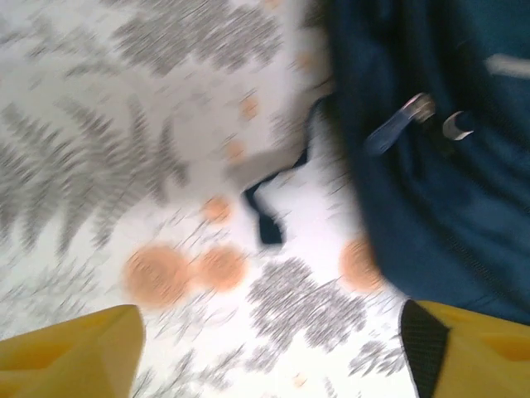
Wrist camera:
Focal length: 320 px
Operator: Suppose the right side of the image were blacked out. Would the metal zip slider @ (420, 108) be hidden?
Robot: Yes.
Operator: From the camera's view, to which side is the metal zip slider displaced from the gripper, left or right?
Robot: Right.
